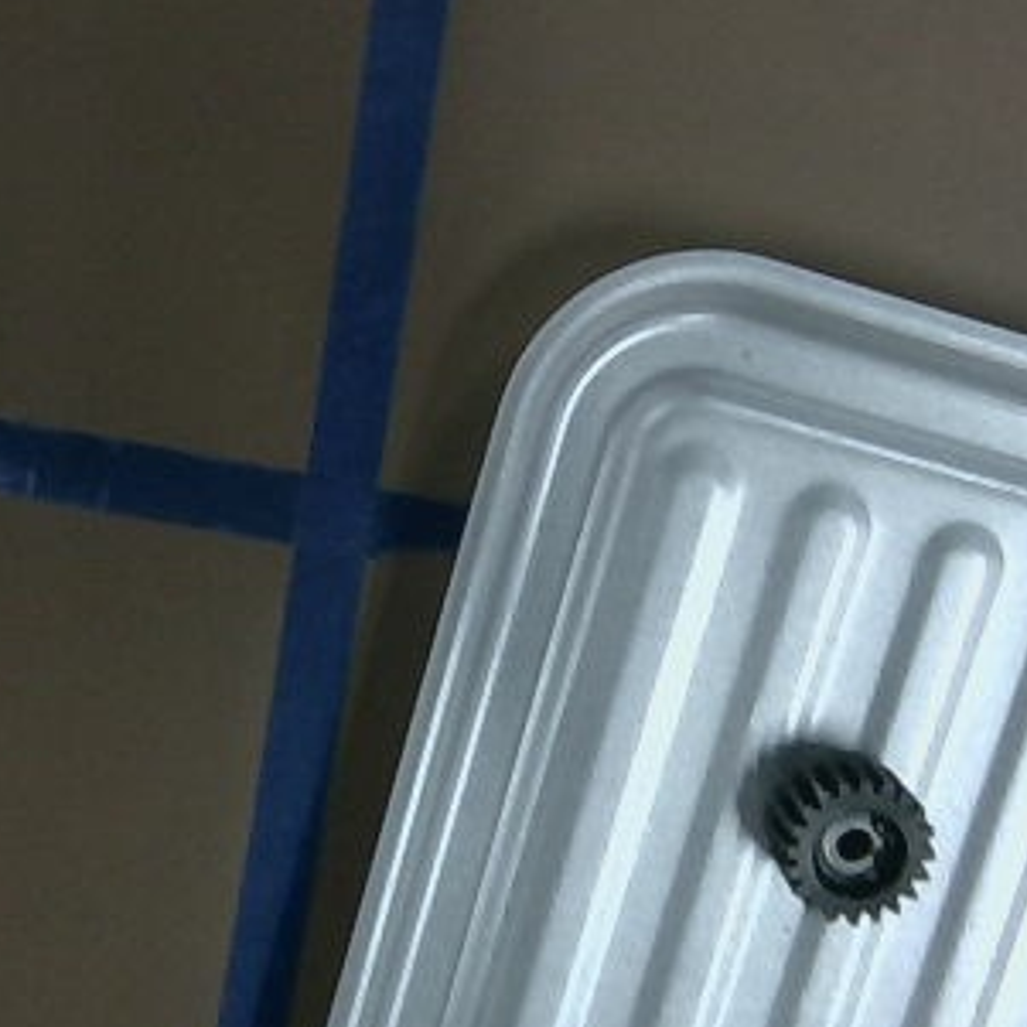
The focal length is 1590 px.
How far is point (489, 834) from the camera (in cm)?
22.4
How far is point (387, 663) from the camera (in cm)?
22.1
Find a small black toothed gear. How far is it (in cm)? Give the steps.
Location: (847, 834)
Endpoints: (762, 834), (929, 834)
Size in the image = 929 - 762 = 167 px
Physical size: about 2.3 cm
Depth = focal length * physical size / size in the image = 1590 * 2.3 / 167 = 21.9 cm
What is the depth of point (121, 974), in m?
0.225
